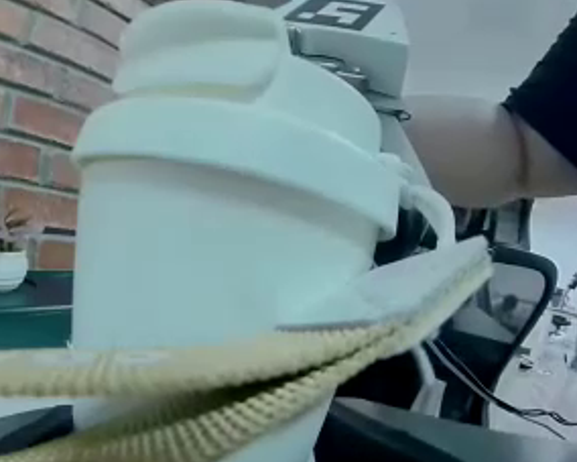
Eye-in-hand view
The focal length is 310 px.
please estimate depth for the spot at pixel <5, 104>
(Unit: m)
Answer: The depth is 0.244 m.
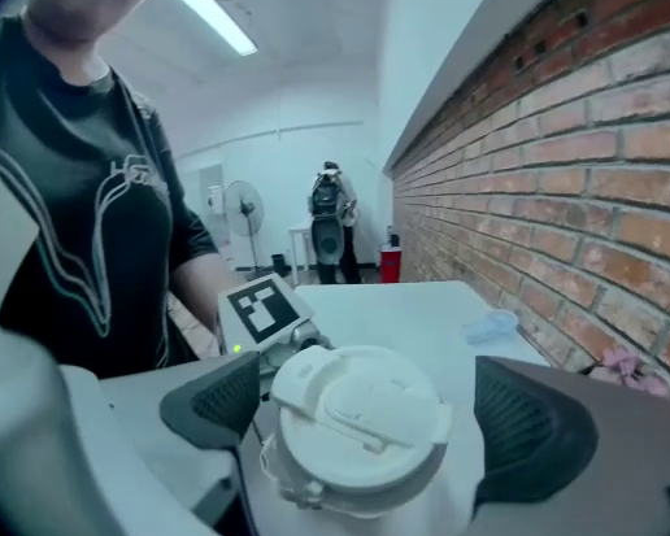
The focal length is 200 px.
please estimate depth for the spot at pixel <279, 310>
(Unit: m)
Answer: The depth is 0.178 m.
